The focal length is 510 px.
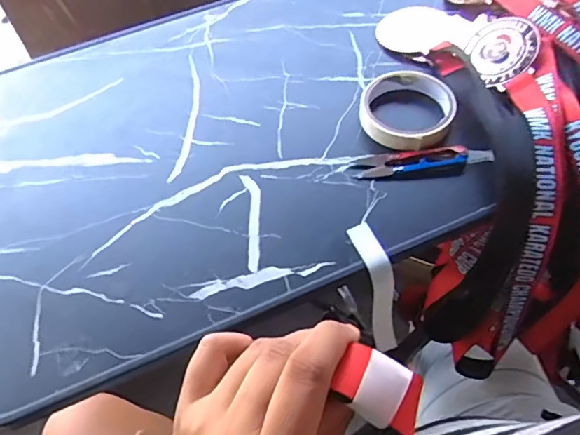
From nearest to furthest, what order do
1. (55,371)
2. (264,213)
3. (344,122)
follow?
(55,371) → (264,213) → (344,122)

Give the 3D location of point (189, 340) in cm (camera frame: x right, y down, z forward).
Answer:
(-7.6, 9.2, 38.1)

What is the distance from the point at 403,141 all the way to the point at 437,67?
0.12 metres

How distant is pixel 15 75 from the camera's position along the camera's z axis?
0.56 m

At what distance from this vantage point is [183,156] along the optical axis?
1.586 feet

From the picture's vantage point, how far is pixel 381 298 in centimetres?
42.4

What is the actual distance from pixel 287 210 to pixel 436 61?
230 mm

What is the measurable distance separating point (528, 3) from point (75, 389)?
543mm

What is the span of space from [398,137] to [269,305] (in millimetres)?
191

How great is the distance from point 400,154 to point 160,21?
1.108 feet

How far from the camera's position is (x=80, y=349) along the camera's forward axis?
0.38m

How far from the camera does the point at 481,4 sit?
0.55 m

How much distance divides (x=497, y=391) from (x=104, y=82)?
0.57 metres

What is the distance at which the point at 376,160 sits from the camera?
0.46 m

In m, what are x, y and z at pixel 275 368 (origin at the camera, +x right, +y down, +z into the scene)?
(-0.006, 0.063, 0.212)

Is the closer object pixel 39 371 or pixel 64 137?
pixel 39 371

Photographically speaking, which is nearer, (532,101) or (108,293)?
(108,293)

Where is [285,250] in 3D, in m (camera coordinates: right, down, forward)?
(-0.004, 0.027, 0.418)

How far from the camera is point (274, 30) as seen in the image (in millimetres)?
575

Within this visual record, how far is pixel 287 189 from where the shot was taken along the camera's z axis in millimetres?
456

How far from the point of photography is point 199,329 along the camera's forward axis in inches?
15.15

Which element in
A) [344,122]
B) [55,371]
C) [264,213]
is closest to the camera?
[55,371]

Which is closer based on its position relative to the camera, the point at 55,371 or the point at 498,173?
the point at 55,371
